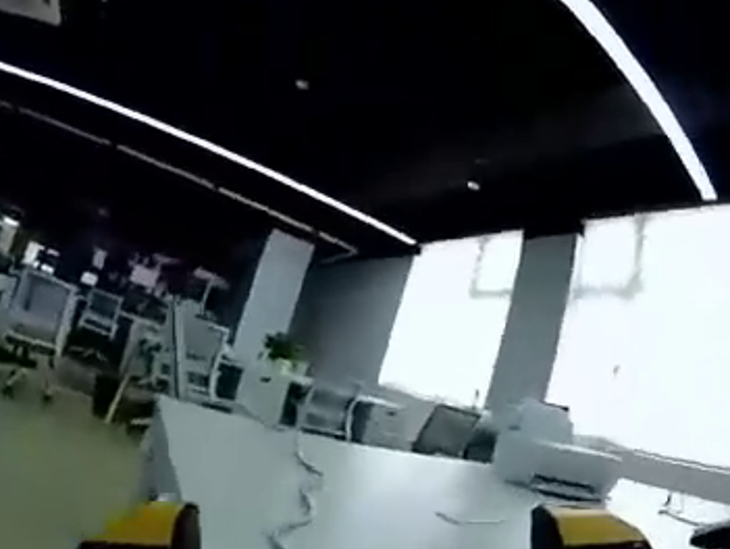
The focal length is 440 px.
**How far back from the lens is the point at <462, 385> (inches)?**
~154.8 in

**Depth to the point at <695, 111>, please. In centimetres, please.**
~191.2 cm

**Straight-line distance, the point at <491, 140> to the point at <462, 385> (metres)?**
~2.227 m

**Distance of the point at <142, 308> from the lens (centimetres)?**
~478.5 cm

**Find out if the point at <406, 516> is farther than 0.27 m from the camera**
Yes

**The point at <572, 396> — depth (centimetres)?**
~293.7 cm

